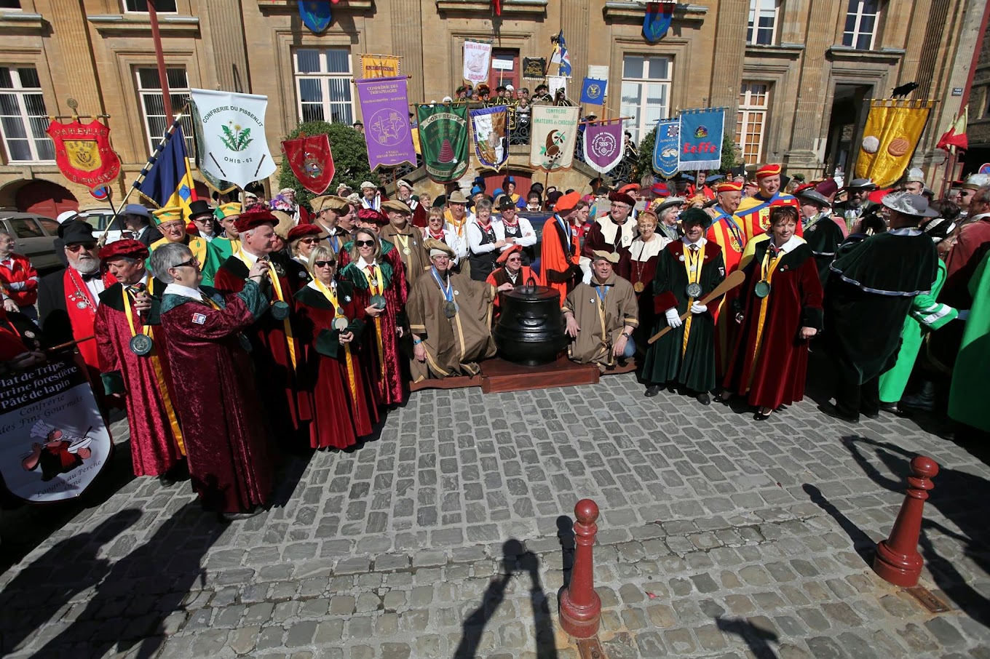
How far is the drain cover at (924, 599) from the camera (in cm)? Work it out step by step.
Opposite edges: (904, 588), (950, 609)
Real size ≈ 29.8 cm
Size in pixels = √((950 - 904)² + (609 - 588)²) = 51 px
Focal length ≈ 460 px
Distance = focal length × real size / size in pixels = 460 × 29.8 / 51 = 268.8 cm
